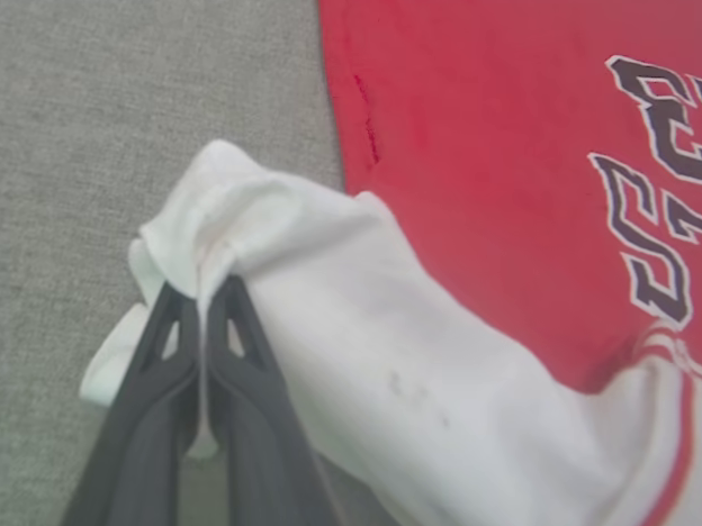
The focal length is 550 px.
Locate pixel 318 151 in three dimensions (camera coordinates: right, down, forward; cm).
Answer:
(-1.1, -3.7, 18.4)

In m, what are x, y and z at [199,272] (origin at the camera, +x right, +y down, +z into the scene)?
(-0.027, 0.002, 0.095)

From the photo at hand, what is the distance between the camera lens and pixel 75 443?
116 millimetres

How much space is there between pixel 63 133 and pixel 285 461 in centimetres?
13.2

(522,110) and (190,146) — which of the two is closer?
(190,146)

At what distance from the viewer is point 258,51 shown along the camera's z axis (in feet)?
0.665

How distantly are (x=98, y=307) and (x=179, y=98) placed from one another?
8.1 cm

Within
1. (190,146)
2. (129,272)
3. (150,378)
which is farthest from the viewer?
(190,146)

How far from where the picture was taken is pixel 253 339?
0.085 meters

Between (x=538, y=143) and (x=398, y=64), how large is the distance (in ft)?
0.199

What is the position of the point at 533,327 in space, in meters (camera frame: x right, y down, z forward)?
(0.051, 0.018, 0.175)

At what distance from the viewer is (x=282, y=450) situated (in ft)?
0.222

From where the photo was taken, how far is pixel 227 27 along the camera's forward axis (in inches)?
8.06

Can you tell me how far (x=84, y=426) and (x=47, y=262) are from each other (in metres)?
0.044

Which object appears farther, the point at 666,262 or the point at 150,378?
the point at 666,262

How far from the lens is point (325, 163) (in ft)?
0.599

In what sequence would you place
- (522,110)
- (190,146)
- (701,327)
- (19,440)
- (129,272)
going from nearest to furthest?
(19,440) < (129,272) < (190,146) < (701,327) < (522,110)

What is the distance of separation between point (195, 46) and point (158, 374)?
0.154m

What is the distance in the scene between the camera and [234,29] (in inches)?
8.09

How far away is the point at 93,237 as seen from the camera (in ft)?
0.457

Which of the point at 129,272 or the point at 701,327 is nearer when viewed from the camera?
the point at 129,272

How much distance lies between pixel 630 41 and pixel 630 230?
0.477 feet

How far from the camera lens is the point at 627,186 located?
0.231m
